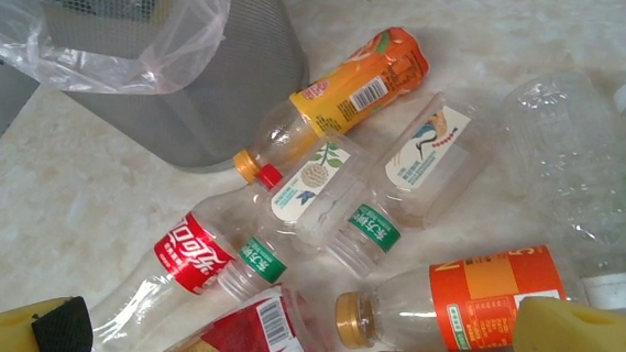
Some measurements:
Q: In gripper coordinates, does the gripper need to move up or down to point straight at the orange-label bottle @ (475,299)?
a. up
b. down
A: b
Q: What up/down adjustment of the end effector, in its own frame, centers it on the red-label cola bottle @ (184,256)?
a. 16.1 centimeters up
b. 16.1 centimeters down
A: b
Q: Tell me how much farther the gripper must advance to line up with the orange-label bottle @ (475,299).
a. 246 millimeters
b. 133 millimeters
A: b
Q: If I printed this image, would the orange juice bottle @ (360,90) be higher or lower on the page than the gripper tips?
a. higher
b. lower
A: a
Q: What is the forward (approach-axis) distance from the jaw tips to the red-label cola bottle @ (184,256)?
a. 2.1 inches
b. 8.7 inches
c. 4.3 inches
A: b
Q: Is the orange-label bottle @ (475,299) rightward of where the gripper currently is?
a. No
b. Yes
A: b
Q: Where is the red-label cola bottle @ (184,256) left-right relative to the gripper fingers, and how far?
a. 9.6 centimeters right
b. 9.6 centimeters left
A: b
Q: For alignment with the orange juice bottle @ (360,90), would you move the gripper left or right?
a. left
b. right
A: b
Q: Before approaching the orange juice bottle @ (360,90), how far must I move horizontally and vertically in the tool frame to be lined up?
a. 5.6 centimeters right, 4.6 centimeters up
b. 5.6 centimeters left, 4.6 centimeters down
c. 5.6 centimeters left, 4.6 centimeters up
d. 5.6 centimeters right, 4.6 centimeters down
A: d
